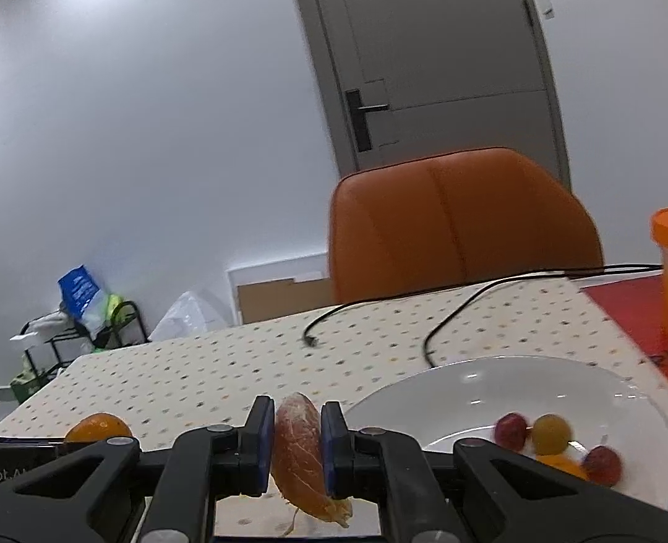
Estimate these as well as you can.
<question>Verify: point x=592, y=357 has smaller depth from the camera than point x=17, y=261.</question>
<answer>yes</answer>
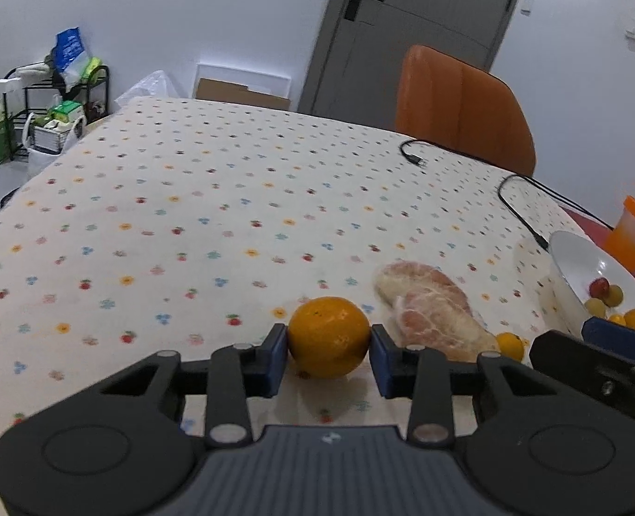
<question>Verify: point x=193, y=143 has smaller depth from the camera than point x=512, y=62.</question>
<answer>yes</answer>
